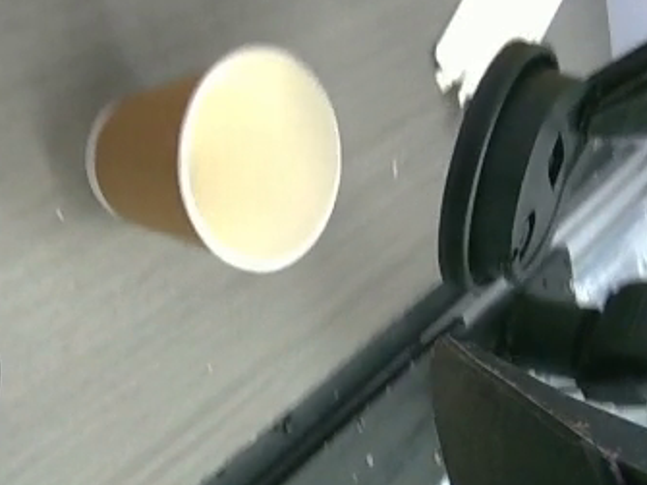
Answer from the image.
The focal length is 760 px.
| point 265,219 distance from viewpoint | 30.5 cm |
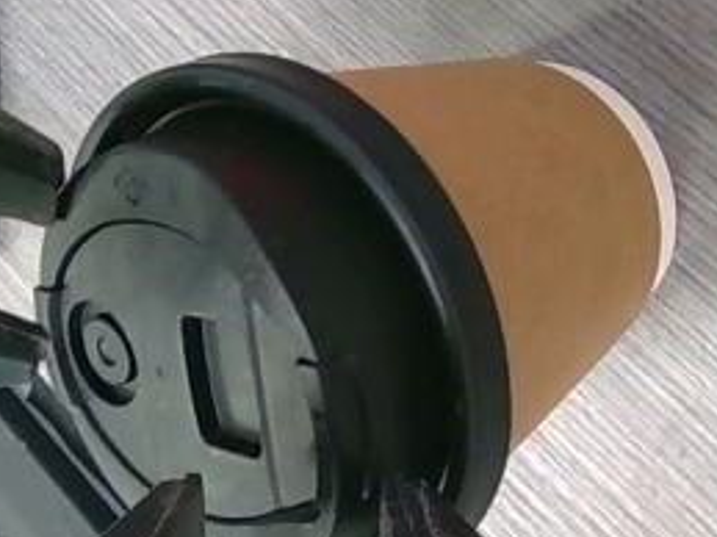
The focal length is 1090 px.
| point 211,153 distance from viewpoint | 14.8 cm |
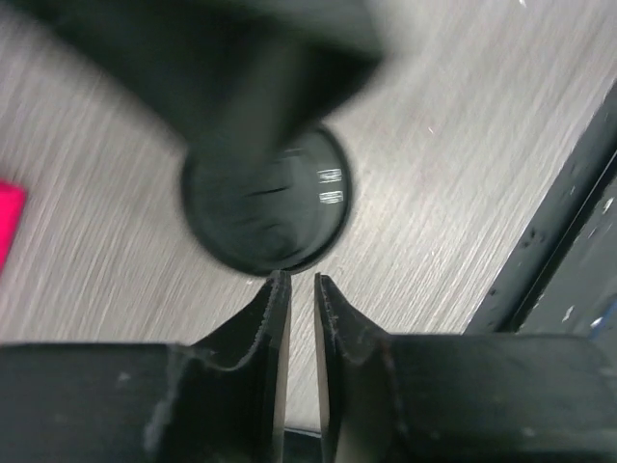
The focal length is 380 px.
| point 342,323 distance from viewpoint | 9.2 cm |
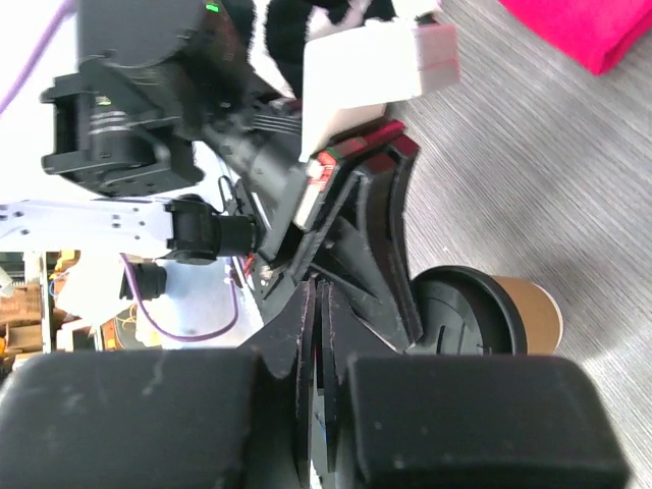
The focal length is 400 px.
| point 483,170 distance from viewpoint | 32.5 cm |
